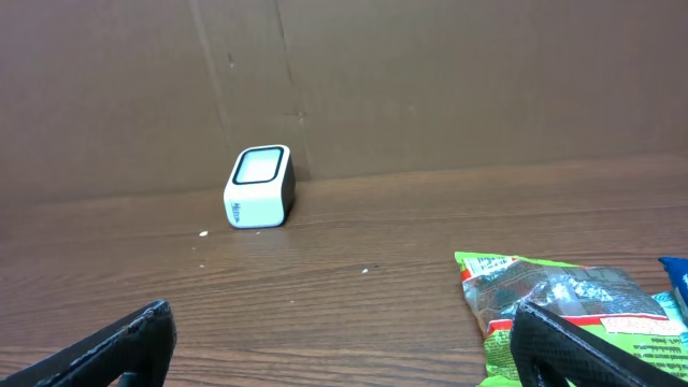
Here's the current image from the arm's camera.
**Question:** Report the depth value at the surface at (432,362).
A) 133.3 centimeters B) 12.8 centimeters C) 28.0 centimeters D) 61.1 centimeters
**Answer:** C

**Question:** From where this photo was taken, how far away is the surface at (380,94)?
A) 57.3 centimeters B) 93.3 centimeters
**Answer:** A

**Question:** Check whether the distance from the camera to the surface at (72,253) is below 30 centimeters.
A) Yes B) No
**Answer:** B

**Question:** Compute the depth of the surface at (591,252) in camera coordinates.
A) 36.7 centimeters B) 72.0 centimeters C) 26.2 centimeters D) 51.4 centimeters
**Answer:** A

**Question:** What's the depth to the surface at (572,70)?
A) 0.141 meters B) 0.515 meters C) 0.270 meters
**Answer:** B

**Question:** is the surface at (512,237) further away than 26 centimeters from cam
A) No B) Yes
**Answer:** B

